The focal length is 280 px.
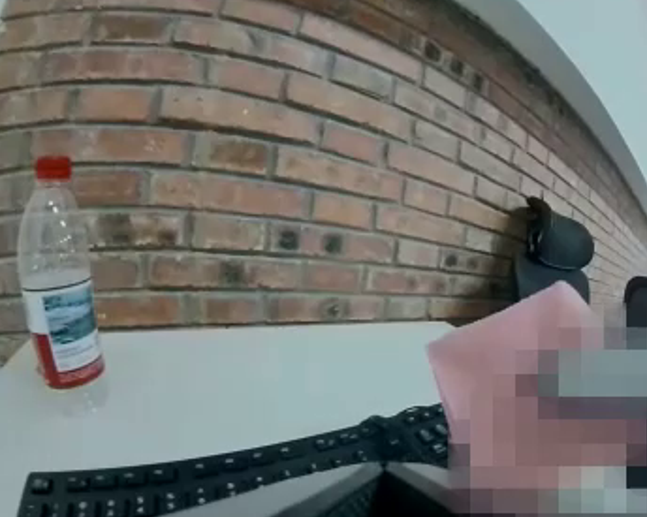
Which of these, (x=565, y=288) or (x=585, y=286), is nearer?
(x=565, y=288)

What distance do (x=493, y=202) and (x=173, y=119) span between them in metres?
0.662

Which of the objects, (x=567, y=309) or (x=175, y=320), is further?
(x=175, y=320)

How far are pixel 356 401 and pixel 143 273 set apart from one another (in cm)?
35.6

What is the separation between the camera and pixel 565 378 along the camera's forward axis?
9.5 centimetres

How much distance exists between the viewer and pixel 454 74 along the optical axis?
53.1 cm

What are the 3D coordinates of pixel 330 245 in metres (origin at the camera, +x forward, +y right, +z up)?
(0.504, 0.011, 0.023)

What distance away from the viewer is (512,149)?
2.045ft

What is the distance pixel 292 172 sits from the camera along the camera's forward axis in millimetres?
463

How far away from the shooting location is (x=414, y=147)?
0.530 m

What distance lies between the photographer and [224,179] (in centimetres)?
43.0

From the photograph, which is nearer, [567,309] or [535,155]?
[567,309]

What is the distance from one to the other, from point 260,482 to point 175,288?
348 mm

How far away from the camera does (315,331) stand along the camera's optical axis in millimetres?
480

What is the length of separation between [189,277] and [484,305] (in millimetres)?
687

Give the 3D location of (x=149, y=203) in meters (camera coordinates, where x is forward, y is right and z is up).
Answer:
(0.398, -0.249, 0.086)

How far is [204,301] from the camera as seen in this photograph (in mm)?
444
